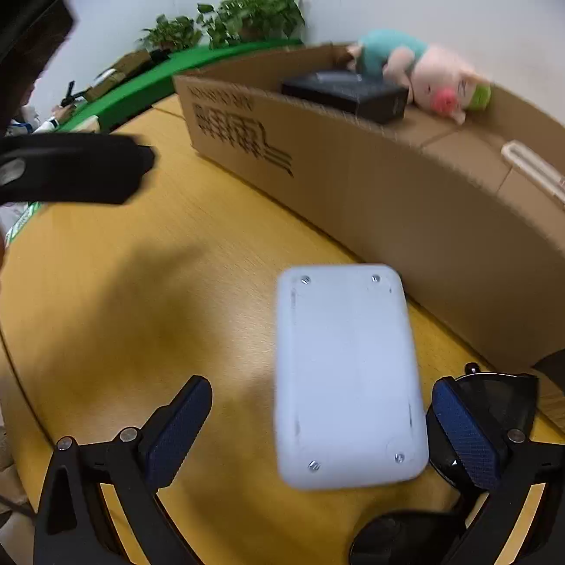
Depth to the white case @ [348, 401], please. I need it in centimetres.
~11.6 centimetres
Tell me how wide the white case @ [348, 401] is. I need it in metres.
~0.069 metres
